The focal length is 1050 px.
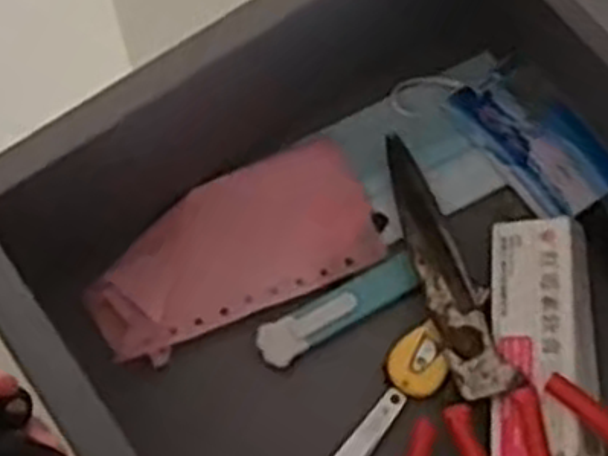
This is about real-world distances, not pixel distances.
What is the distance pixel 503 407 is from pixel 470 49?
18.7 cm

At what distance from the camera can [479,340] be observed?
466mm

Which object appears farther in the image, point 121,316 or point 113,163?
point 121,316

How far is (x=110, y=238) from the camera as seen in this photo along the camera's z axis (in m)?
0.481

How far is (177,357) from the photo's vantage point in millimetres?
482

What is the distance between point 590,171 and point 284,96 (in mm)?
154

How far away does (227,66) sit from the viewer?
43.4cm

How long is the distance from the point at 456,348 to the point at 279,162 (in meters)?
0.125

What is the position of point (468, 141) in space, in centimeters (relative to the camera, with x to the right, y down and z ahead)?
(8.1, -4.3, 51.9)

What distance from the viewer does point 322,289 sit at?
1.612 feet

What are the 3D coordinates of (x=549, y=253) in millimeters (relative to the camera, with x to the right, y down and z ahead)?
(110, 11, 472)

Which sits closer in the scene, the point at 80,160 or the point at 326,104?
the point at 80,160

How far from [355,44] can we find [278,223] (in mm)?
92

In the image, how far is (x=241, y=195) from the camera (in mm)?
507

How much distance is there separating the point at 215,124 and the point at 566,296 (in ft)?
0.569

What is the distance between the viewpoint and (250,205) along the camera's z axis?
19.83 inches

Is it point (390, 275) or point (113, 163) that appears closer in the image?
point (113, 163)

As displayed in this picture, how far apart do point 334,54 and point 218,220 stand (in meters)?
0.096

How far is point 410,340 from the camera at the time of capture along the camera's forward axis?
48.0cm

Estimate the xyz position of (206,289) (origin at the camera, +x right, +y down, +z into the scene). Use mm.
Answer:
(-45, 28, 487)

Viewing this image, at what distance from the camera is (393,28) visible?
0.496 meters
